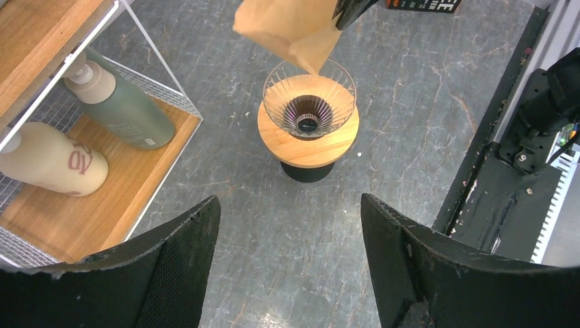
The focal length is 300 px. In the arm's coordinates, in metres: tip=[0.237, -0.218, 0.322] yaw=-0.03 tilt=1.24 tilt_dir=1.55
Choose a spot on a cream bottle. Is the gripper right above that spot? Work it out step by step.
Cream bottle: at (51, 160)
Spot straight below the gripper: (301, 250)
Error right in the picture: about -0.310 m
Error up in the picture: about 0.100 m
Picture right, in the arm's axes = (cos(yaw), sin(yaw)) = (cos(-0.03), sin(-0.03)) = (1.000, -0.030)
Picture up, in the arm's axes = (-sin(yaw), cos(yaw)) = (0.030, 1.000)
Move = error right * picture right + error up * picture up = -0.310 * (1.000, -0.030) + 0.100 * (0.030, 1.000) = (-0.307, 0.109) m
Goal = tip + move = (0.237, -0.218) + (-0.307, 0.109) = (-0.070, -0.109) m
Distance to move = sqrt((-0.307)^2 + 0.109^2) = 0.326 m
Lined up (within 0.02 m)? 0.326 >= 0.02, so no
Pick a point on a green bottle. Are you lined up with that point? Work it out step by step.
Green bottle: at (120, 102)
Spot straight below the gripper: (301, 250)
Error right in the picture: about -0.223 m
Error up in the picture: about 0.168 m
Picture right, in the arm's axes = (cos(yaw), sin(yaw)) = (cos(-0.03), sin(-0.03)) = (1.000, -0.030)
Picture up, in the arm's axes = (-sin(yaw), cos(yaw)) = (0.030, 1.000)
Move = error right * picture right + error up * picture up = -0.223 * (1.000, -0.030) + 0.168 * (0.030, 1.000) = (-0.218, 0.175) m
Goal = tip + move = (0.237, -0.218) + (-0.218, 0.175) = (0.019, -0.043) m
Distance to move = sqrt((-0.218)^2 + 0.175^2) = 0.280 m
Lined up (within 0.02 m)? 0.280 >= 0.02, so no
